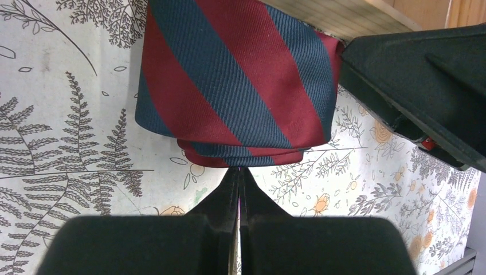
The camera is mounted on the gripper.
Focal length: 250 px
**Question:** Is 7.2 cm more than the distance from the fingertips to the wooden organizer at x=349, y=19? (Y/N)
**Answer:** N

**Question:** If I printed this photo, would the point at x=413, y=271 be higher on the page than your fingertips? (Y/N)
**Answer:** N

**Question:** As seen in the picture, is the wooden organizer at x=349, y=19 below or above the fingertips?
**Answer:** above

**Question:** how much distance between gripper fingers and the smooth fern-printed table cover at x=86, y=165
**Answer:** 8.2 cm

